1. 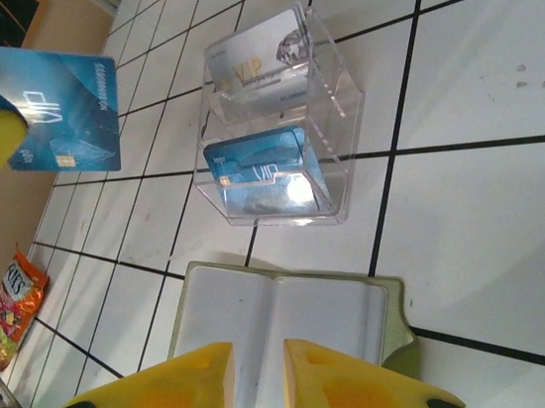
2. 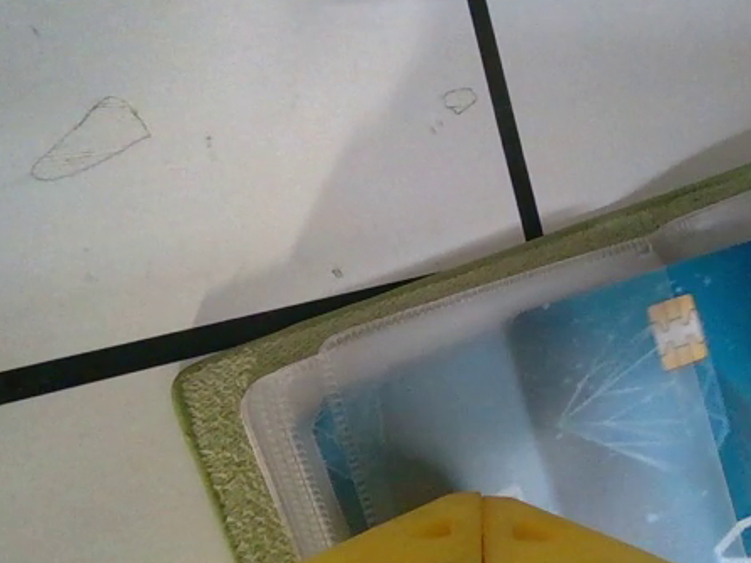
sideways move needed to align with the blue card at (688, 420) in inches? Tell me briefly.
Estimate: 1.4 in right.
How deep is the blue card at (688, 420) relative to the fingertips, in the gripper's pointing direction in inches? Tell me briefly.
Something like 0.7 in.
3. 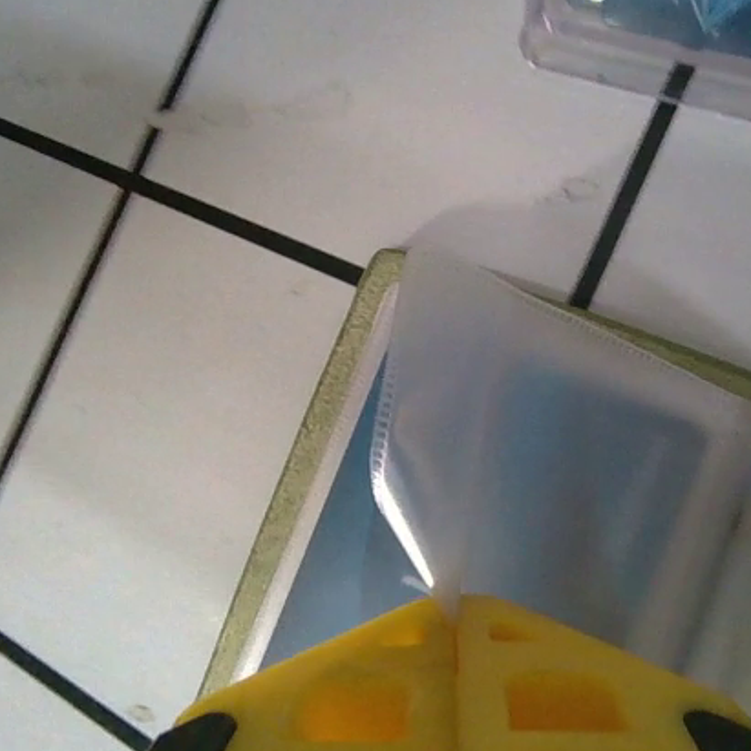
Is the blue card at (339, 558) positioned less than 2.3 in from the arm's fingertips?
yep
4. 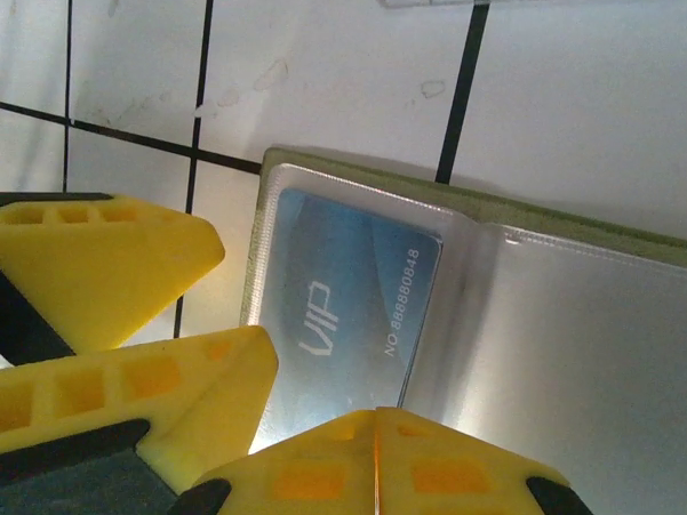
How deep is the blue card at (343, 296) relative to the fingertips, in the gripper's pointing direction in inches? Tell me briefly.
Around 1.5 in forward.
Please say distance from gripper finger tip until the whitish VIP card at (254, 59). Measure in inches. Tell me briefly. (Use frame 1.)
My estimate: 8.7 in.
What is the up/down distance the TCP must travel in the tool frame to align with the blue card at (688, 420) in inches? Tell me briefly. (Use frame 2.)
A correction of 0.2 in up.
